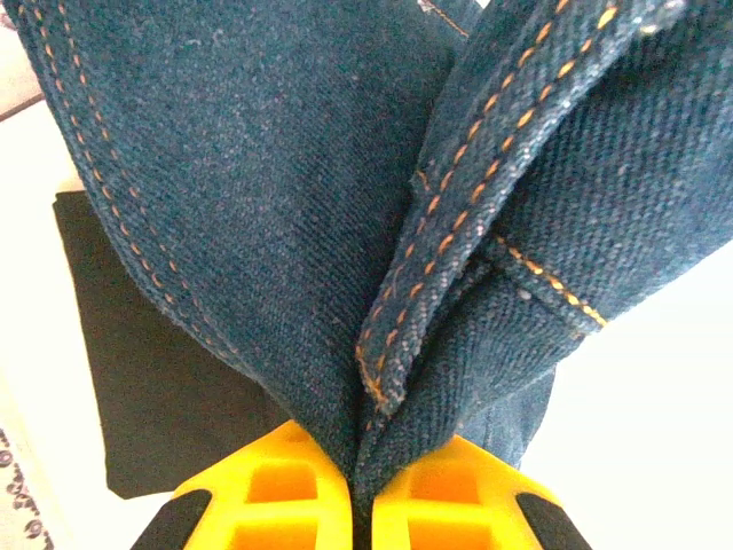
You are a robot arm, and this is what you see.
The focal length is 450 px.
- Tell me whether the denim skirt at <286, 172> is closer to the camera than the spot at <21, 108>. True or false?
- True
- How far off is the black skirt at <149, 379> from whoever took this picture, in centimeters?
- 29.6 centimeters
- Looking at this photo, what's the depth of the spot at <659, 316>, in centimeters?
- 28.2 centimeters
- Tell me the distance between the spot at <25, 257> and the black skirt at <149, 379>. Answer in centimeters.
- 12.7 centimeters
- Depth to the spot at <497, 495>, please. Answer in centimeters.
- 6.3 centimeters
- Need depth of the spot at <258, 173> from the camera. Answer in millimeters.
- 74 millimeters
